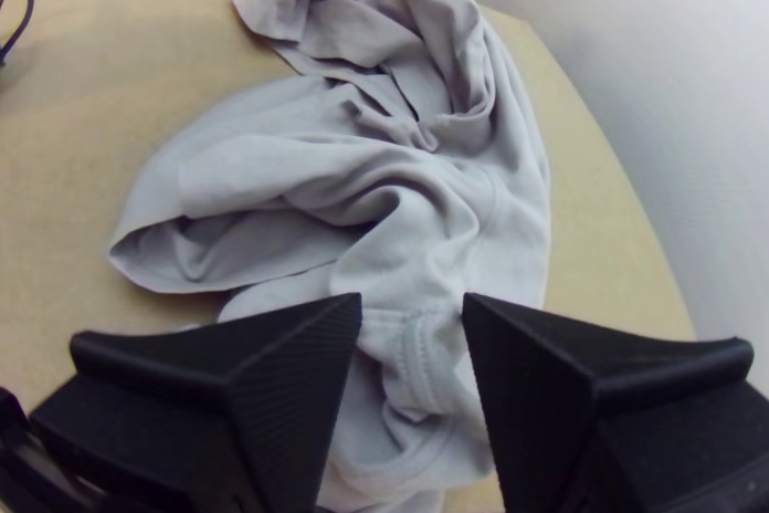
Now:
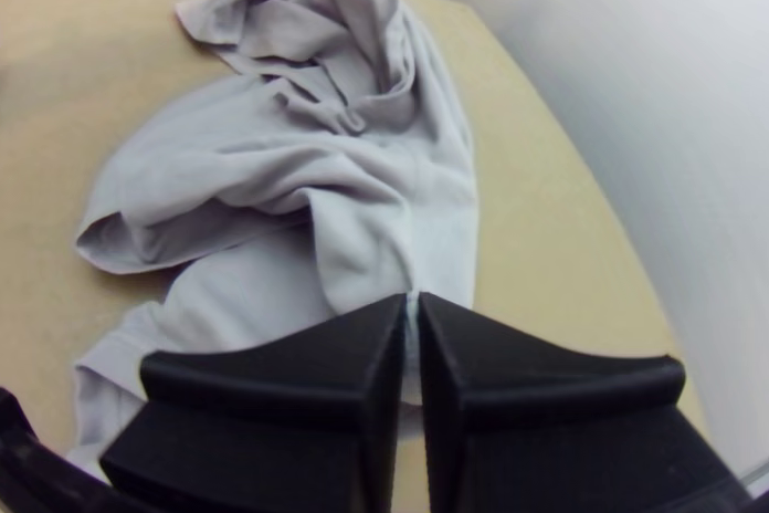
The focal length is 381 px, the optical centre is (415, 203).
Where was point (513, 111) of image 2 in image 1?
[574, 137]
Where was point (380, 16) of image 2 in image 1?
[459, 28]
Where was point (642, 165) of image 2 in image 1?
[691, 201]
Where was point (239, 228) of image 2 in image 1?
[303, 253]
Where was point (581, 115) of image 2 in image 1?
[634, 145]
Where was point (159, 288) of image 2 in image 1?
[206, 314]
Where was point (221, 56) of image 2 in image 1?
[280, 53]
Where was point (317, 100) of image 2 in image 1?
[389, 113]
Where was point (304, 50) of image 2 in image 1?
[373, 55]
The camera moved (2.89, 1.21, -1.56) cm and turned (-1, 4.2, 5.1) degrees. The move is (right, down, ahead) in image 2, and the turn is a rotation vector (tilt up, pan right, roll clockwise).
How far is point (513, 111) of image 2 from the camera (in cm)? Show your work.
Same point in image 1: (574, 137)
Lens distortion: too large to triangulate
Depth by eye ≈ 43.5 cm
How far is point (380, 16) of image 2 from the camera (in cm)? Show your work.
Same point in image 1: (459, 28)
Lens distortion: too large to triangulate
Depth by eye ≈ 26.4 cm
